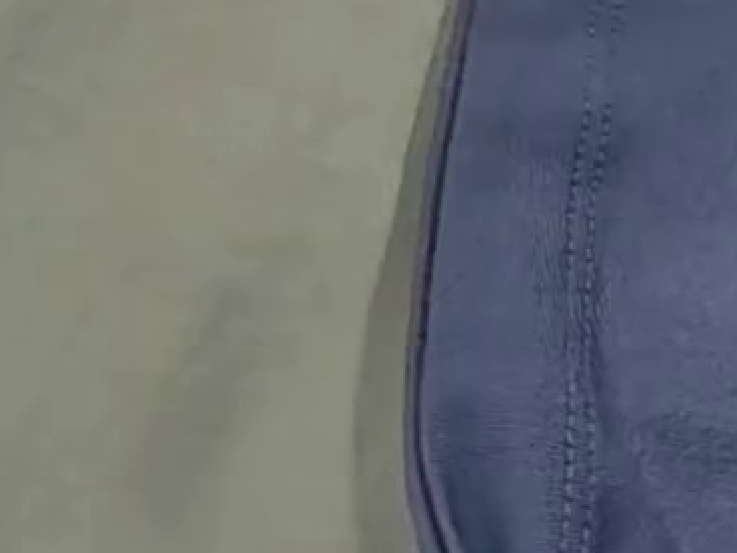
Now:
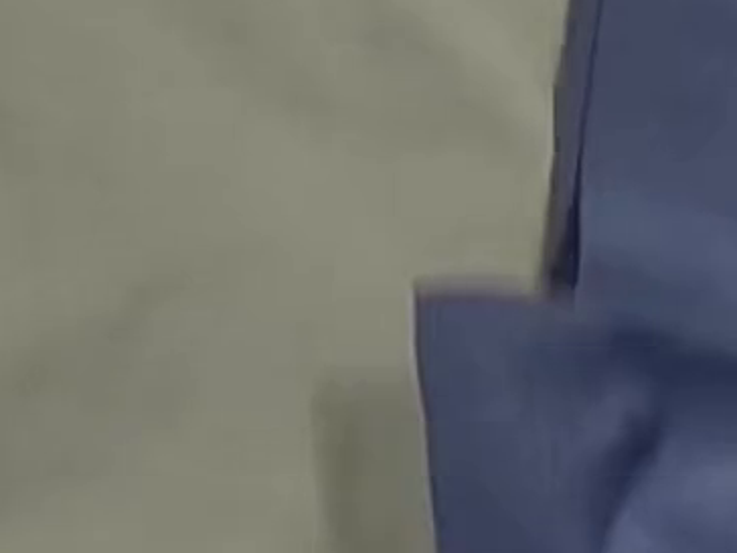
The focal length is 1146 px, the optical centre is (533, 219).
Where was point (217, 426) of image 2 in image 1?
out of view
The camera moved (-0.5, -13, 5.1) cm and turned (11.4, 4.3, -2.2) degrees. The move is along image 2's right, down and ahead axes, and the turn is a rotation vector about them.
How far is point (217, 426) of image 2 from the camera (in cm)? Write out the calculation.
Same point in image 1: out of view, so can't triangulate
Depth ≈ 17.0 cm
